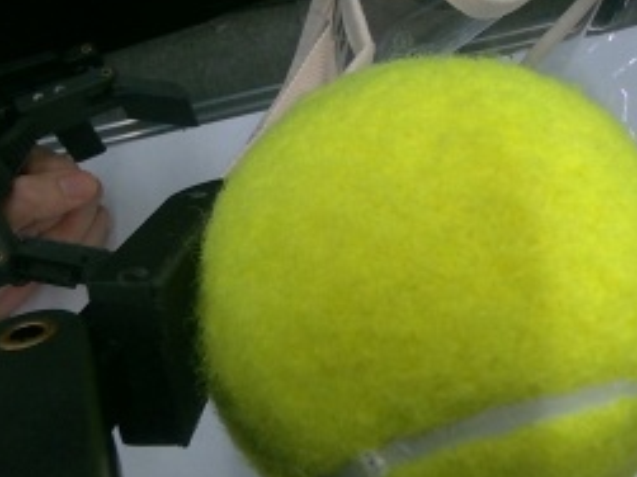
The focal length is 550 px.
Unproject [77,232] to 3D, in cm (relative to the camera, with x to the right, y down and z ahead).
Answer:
(-13.1, -0.4, 32.1)

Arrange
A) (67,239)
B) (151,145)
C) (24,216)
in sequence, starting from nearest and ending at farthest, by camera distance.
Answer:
1. (24,216)
2. (67,239)
3. (151,145)

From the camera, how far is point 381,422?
2.29 inches

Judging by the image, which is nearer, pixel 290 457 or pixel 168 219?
pixel 290 457

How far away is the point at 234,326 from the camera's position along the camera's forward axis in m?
0.07

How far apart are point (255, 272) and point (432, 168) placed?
0.076 ft

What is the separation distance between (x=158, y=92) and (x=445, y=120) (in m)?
0.24

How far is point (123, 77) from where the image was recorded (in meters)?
0.29

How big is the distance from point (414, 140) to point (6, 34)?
4.378ft

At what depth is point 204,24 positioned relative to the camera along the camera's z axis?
138.1 centimetres

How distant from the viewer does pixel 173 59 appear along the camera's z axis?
1339 millimetres

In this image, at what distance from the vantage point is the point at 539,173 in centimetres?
5.8

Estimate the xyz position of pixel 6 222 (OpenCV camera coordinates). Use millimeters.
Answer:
(-135, -7, 257)

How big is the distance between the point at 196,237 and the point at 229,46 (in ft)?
4.45

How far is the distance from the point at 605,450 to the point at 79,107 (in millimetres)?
290

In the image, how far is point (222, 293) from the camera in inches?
2.71

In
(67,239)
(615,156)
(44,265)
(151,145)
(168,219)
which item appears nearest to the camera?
(615,156)

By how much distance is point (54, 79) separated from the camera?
29.3cm

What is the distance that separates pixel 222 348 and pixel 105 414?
14 millimetres

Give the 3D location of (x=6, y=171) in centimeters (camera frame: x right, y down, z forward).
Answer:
(-14.6, -3.2, 27.8)

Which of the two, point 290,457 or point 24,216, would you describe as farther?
point 24,216

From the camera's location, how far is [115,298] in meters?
0.07

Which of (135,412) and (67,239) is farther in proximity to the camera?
(67,239)
